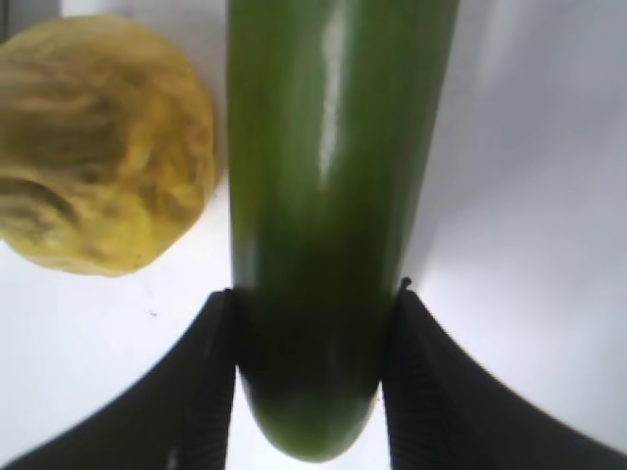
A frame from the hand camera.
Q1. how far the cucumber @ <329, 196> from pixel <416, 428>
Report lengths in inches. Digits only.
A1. 1.7

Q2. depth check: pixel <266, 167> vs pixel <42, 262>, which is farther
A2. pixel <42, 262>

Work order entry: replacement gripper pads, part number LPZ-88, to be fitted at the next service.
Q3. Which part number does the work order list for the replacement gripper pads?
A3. LPZ-88

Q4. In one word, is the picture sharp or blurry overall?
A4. Blurry

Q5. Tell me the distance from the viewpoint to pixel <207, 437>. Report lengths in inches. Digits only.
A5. 3.0

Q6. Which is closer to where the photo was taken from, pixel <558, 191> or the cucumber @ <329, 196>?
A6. cucumber @ <329, 196>

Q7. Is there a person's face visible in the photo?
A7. No, there is no face in view.

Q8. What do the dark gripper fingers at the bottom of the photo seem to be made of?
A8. Black plastic or rubber

